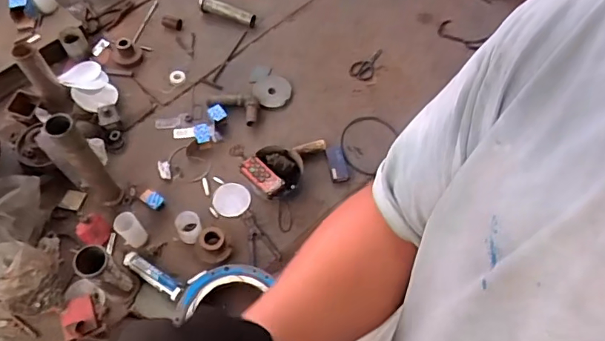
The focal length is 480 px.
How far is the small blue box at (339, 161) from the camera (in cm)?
196.2
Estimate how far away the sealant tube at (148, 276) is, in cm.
168.0
